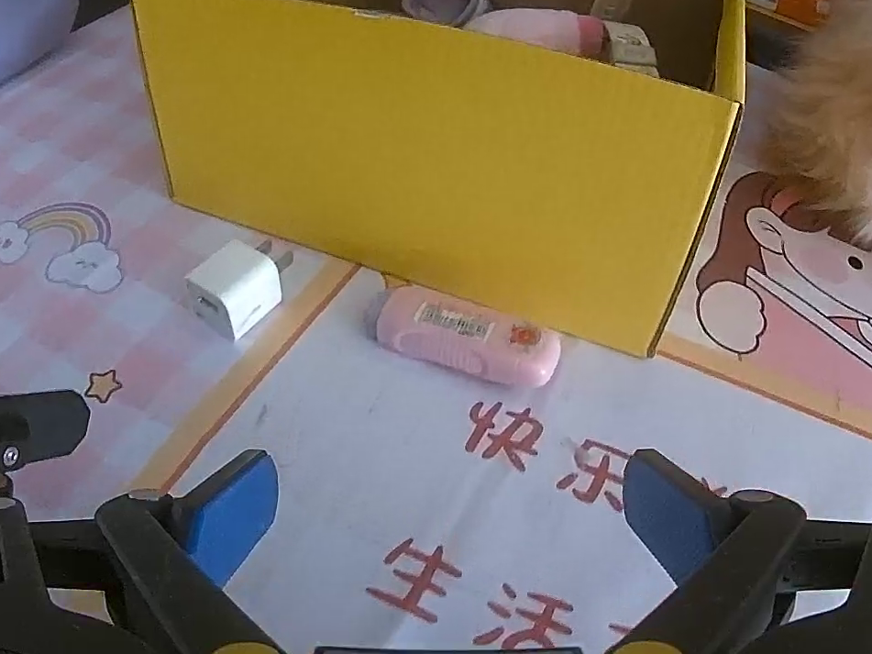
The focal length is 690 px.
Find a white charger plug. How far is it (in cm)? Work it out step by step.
Location: (235, 289)
Opposite edges: (208, 257), (264, 318)
Apparent size = sqrt((264 - 208)^2 + (318 - 257)^2) = 83 px
Physical size: about 3.3 cm
Distance from the camera = focal length * physical size / apparent size = 690 * 3.3 / 83 = 27.4 cm
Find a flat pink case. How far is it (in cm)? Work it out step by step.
Location: (463, 337)
Opposite edges: (379, 311), (556, 367)
Apparent size = sqrt((556 - 379)^2 + (367 - 311)^2) = 186 px
Physical size: about 6.9 cm
Distance from the camera = focal length * physical size / apparent size = 690 * 6.9 / 186 = 25.6 cm
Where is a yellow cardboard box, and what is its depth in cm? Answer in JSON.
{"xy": [441, 165], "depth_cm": 24.1}
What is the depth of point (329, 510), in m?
0.216
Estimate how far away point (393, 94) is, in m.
0.228
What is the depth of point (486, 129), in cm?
22.4
